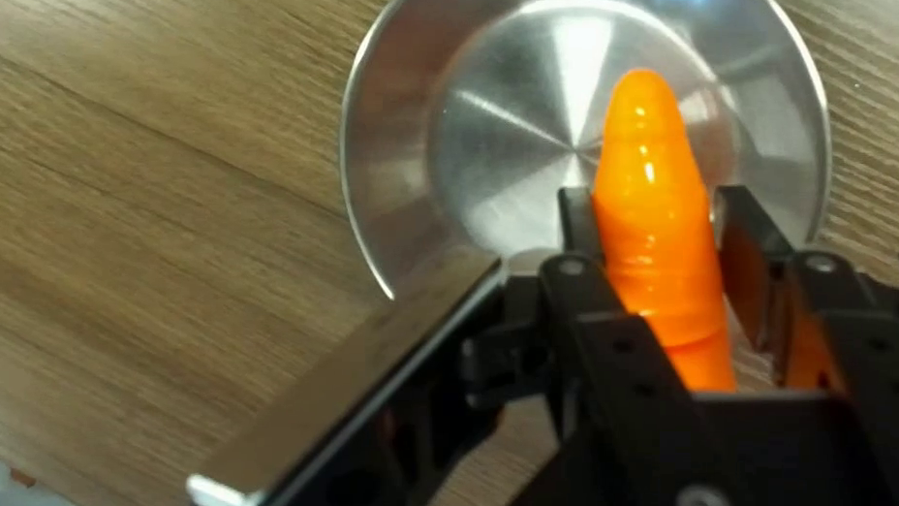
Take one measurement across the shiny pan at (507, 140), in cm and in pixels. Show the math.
Actual span ~ 12.2 cm
Edge pixels: (349, 80), (788, 19)
Span in the image = sqrt((788 - 349)**2 + (80 - 19)**2) = 443 px
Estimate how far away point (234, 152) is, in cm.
24.4
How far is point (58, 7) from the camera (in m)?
0.245
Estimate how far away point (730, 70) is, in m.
0.208
